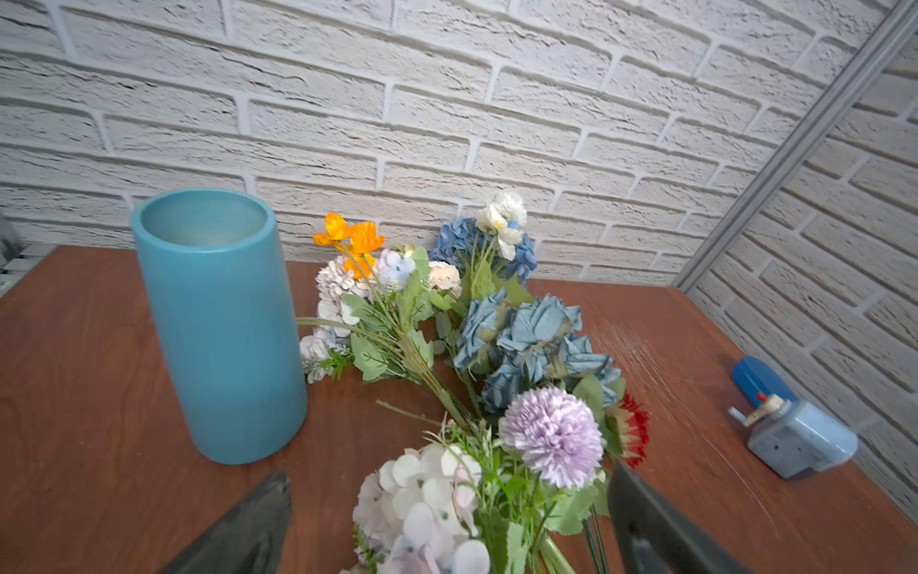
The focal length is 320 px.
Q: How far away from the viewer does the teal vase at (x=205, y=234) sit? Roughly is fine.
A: Along the camera's viewing axis, the teal vase at (x=205, y=234) is 9 inches out.
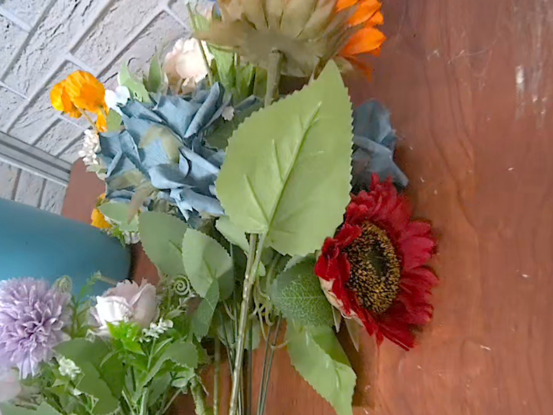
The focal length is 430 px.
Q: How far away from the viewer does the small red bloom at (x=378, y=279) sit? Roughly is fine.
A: Along the camera's viewing axis, the small red bloom at (x=378, y=279) is 9 inches out.
